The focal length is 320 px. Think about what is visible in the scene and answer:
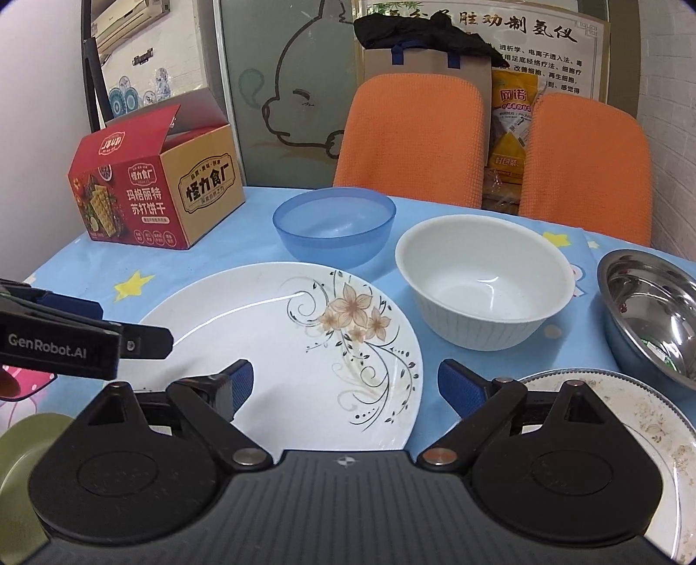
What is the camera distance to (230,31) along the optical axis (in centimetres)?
113.1

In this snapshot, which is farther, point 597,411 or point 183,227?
point 183,227

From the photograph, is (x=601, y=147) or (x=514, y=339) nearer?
(x=514, y=339)

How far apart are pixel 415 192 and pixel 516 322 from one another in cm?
65.5

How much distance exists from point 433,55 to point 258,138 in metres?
0.975

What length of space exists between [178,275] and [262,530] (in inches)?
11.16

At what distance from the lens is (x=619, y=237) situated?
0.575 metres

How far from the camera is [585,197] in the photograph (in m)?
0.592

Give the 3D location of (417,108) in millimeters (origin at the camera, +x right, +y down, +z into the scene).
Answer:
(163, -406, 667)

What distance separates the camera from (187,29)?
1182 mm

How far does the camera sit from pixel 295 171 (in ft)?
4.922

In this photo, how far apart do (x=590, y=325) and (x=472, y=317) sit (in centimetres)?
12.4

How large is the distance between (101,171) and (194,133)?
4.89 inches

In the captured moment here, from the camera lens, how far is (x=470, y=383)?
0.104 m

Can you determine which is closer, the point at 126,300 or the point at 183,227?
the point at 126,300

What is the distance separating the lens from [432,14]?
829 millimetres

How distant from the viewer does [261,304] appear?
217 millimetres

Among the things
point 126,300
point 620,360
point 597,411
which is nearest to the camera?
point 597,411

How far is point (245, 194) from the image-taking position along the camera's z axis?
0.426 m

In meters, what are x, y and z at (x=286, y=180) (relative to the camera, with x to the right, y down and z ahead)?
(-0.305, -0.513, 1.549)

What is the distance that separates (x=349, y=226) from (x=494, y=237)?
0.449ft

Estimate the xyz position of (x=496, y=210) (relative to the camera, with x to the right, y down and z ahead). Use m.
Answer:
(0.436, -0.214, 0.867)

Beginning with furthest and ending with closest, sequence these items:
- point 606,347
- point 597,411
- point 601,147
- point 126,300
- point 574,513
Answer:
point 601,147 > point 126,300 > point 606,347 > point 597,411 > point 574,513
